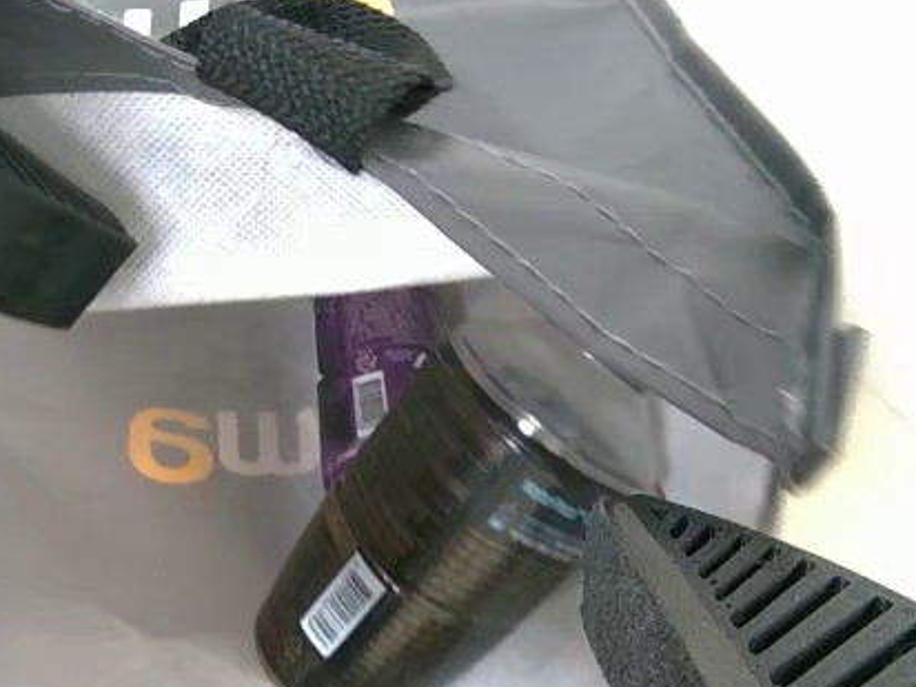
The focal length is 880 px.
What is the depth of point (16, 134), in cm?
15.1
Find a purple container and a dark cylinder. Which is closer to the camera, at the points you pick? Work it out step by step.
Purple container: at (375, 349), depth: about 33.0 cm
Dark cylinder: at (413, 537), depth: about 24.5 cm
Comparison: 24.5 < 33.0
Closer to the camera: dark cylinder
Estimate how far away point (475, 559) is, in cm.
24.2
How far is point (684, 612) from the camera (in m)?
0.09
